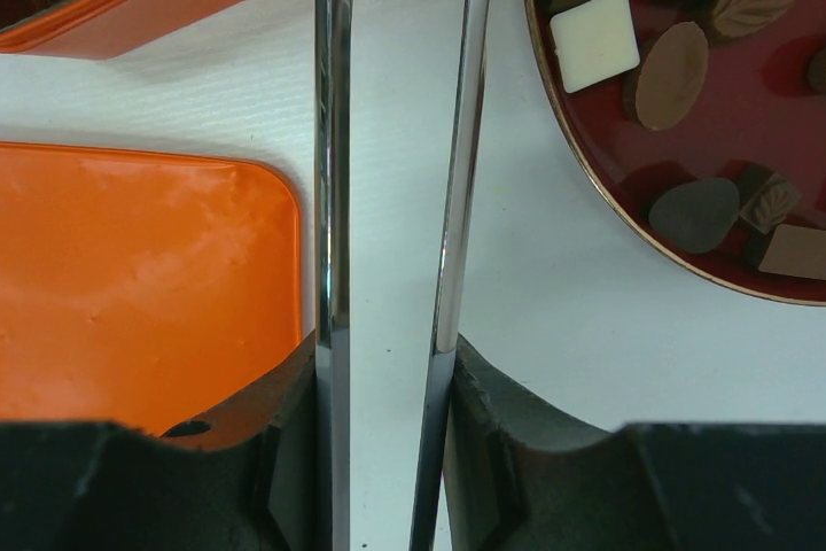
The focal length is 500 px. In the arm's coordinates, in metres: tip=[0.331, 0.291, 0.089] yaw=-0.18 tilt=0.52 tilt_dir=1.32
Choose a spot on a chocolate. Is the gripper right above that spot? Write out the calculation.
Chocolate: pixel (664, 85)
Where the gripper would land: (378, 251)
Offset right in the picture ≈ 0.104 m
Offset up in the picture ≈ 0.071 m
Picture right, in the arm's axes = (cos(yaw), sin(yaw)) = (cos(-0.18), sin(-0.18)) = (0.984, -0.179)
Picture up, in the arm's axes = (-sin(yaw), cos(yaw)) = (0.179, 0.984)
Move = offset right · picture right + offset up · picture up = 0.104 · (0.984, -0.179) + 0.071 · (0.179, 0.984) = (0.115, 0.051) m
Target = tip + move = (0.331, 0.291) + (0.115, 0.051) = (0.446, 0.342) m
Distance to move = √(0.115² + 0.051²) = 0.126 m
Lined up (within 0.02 m)? 0.126 ≥ 0.02, so no
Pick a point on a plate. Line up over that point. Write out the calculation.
Plate: pixel (762, 121)
Where the gripper would land: (378, 251)
Offset right in the picture ≈ 0.153 m
Offset up in the picture ≈ 0.057 m
Picture right, in the arm's axes = (cos(yaw), sin(yaw)) = (cos(-0.18), sin(-0.18)) = (0.984, -0.179)
Picture up, in the arm's axes = (-sin(yaw), cos(yaw)) = (0.179, 0.984)
Move = offset right · picture right + offset up · picture up = 0.153 · (0.984, -0.179) + 0.057 · (0.179, 0.984) = (0.161, 0.029) m
Target = tip + move = (0.331, 0.291) + (0.161, 0.029) = (0.492, 0.320) m
Distance to move = √(0.161² + 0.029²) = 0.164 m
Lined up to begin with (within 0.02 m)? 0.164 ≥ 0.02, so no
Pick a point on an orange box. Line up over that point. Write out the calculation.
Orange box: pixel (90, 29)
Where the gripper would land: (378, 251)
Offset right in the picture ≈ -0.088 m
Offset up in the picture ≈ 0.086 m
Picture right, in the arm's axes = (cos(yaw), sin(yaw)) = (cos(-0.18), sin(-0.18)) = (0.984, -0.179)
Picture up, in the arm's axes = (-sin(yaw), cos(yaw)) = (0.179, 0.984)
Move = offset right · picture right + offset up · picture up = -0.088 · (0.984, -0.179) + 0.086 · (0.179, 0.984) = (-0.071, 0.100) m
Target = tip + move = (0.331, 0.291) + (-0.071, 0.100) = (0.260, 0.391) m
Distance to move = √((-0.071)² + 0.100²) = 0.123 m
Lined up to begin with (within 0.02 m)? 0.123 ≥ 0.02, so no
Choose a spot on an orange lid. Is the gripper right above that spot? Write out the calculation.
Orange lid: pixel (103, 278)
Where the gripper would land: (378, 251)
Offset right in the picture ≈ -0.124 m
Offset up in the picture ≈ -0.011 m
Picture right, in the arm's axes = (cos(yaw), sin(yaw)) = (cos(-0.18), sin(-0.18)) = (0.984, -0.179)
Picture up, in the arm's axes = (-sin(yaw), cos(yaw)) = (0.179, 0.984)
Move = offset right · picture right + offset up · picture up = -0.124 · (0.984, -0.179) + (-0.011) · (0.179, 0.984) = (-0.124, 0.011) m
Target = tip + move = (0.331, 0.291) + (-0.124, 0.011) = (0.207, 0.302) m
Distance to move = √((-0.124)² + 0.011²) = 0.124 m
Lined up (within 0.02 m)? 0.124 ≥ 0.02, so no
